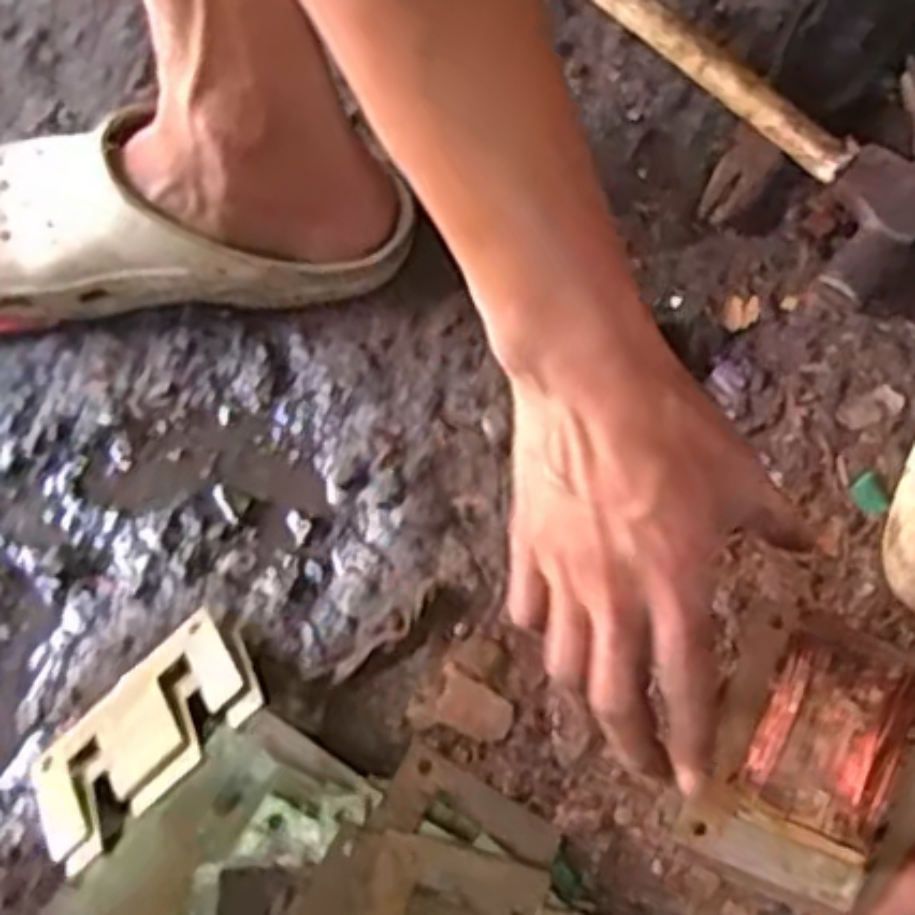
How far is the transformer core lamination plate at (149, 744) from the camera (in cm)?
56.9
